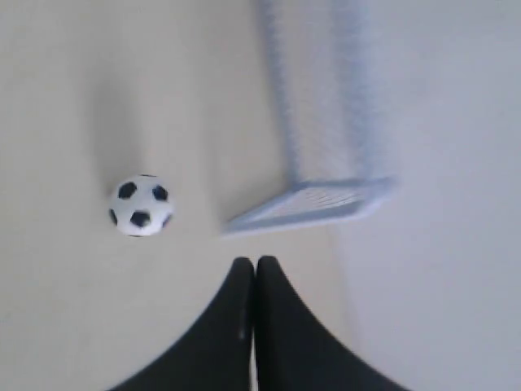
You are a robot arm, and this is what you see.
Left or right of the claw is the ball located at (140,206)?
Left.
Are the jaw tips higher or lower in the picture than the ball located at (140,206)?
Lower.
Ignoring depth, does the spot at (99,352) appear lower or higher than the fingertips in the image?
Lower.
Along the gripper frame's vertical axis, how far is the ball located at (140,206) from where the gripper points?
Down by 29 millimeters.
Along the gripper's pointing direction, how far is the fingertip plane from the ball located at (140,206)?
121 millimeters.
